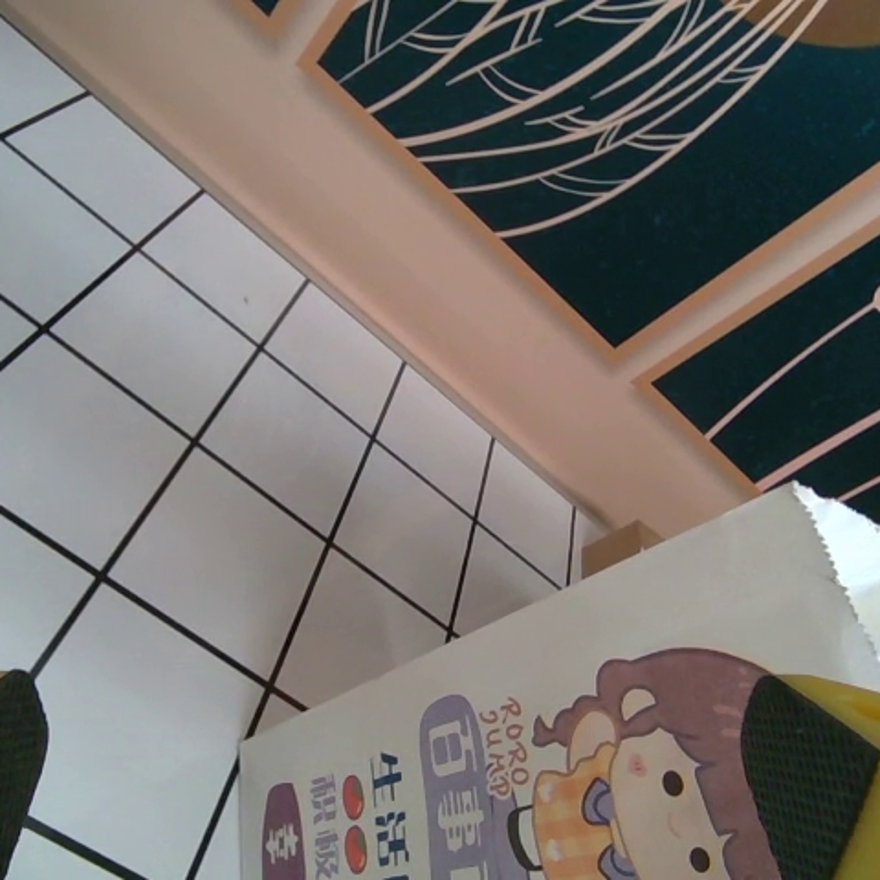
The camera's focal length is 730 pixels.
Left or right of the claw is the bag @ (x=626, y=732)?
right

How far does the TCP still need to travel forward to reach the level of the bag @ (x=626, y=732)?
6 centimetres

